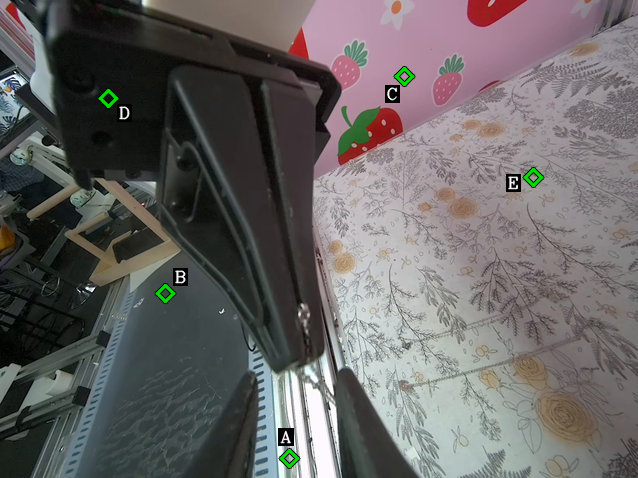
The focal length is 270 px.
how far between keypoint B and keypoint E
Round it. 0.73 m
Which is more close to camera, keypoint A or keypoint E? keypoint A
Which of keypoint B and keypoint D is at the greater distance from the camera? keypoint B
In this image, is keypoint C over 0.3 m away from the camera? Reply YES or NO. YES
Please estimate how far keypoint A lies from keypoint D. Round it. 0.38 m
